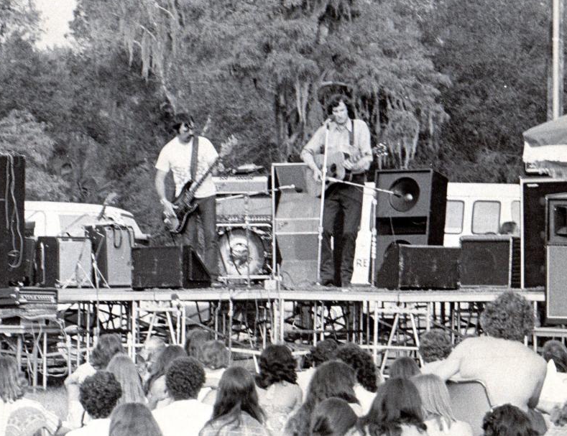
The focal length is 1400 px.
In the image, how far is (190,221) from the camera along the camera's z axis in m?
11.7

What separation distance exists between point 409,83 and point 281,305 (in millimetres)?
18910

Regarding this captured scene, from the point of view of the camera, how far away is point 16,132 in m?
32.4

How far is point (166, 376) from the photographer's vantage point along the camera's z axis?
5464mm

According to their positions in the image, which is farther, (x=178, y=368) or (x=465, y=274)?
(x=465, y=274)

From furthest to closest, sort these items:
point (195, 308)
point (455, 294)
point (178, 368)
point (195, 308) → point (455, 294) → point (178, 368)

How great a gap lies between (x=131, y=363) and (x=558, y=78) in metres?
10.5

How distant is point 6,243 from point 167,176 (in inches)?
66.7

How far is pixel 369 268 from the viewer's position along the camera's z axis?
12.0 m

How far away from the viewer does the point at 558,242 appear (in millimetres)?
9715

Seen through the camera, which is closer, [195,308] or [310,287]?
[310,287]

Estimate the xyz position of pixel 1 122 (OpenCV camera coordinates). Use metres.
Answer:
(-6.62, -2.24, 32.59)

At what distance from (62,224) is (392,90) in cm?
1327

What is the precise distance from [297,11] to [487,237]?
745 inches

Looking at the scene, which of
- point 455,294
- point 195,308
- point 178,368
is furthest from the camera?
point 195,308

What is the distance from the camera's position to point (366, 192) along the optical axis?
12.5 m

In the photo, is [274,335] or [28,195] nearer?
[274,335]

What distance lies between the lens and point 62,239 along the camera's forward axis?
1407 cm

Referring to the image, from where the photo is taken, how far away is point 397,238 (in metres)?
11.9

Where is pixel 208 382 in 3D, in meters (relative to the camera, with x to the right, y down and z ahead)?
(-0.35, 0.77, 6.52)

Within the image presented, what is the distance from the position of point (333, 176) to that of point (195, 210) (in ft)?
3.89

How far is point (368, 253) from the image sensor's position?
474 inches

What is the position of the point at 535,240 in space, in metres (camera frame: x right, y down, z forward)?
(1.90, 0.17, 10.61)
